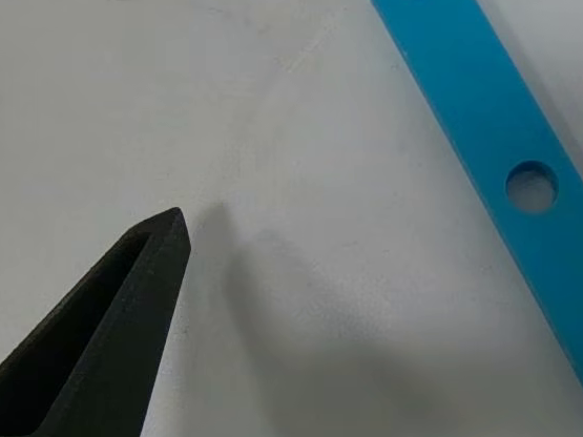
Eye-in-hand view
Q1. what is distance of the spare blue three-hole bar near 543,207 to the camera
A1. 126 millimetres.

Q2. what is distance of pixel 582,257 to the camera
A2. 118 millimetres.

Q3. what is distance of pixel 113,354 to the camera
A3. 97 millimetres.

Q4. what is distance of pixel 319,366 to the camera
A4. 132 millimetres.

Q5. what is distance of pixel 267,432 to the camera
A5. 131 millimetres.

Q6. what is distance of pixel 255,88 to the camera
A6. 147 millimetres.

